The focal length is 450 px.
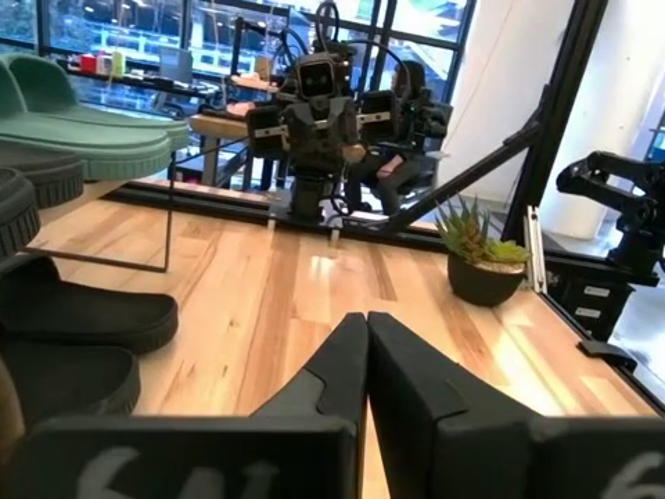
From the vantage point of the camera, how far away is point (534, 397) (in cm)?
42.7

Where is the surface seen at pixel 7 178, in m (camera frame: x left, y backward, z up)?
(0.139, -0.190, 0.031)

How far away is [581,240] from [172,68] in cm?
443.1

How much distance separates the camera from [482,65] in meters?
4.226

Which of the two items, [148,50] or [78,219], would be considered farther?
[148,50]

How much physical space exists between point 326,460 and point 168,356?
1.259 ft

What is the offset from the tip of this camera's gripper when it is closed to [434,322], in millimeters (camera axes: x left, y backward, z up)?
(-112, -428, -67)

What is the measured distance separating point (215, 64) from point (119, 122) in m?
4.291

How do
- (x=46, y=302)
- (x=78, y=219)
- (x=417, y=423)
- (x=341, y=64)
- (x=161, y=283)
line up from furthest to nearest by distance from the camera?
(x=78, y=219) → (x=341, y=64) → (x=161, y=283) → (x=46, y=302) → (x=417, y=423)

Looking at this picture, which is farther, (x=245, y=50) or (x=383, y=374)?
(x=245, y=50)

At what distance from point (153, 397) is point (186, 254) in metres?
0.285

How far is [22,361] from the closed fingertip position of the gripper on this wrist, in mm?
304

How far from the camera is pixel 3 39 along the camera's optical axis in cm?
418.4

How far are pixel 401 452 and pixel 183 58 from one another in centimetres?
482.7

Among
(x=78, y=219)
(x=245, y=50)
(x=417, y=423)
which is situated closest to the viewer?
(x=417, y=423)

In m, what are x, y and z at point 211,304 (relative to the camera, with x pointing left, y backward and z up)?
(0.131, -0.482, -0.059)

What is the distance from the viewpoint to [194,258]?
588 millimetres

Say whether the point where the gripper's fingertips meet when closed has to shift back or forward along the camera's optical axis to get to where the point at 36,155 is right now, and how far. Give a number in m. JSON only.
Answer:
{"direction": "forward", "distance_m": 0.139}

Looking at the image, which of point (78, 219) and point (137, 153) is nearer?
point (137, 153)

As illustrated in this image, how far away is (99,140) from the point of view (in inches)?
12.48

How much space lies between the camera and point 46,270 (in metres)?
0.430

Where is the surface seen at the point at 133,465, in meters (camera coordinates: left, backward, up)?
(0.015, -0.034, -0.017)

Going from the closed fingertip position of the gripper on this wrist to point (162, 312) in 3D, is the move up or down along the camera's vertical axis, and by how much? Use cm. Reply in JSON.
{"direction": "down", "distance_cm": 3.6}

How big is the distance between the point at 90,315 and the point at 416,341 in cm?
36.5

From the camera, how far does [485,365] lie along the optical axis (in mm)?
465

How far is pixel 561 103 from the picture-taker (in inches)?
28.15

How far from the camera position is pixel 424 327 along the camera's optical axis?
1.711 ft
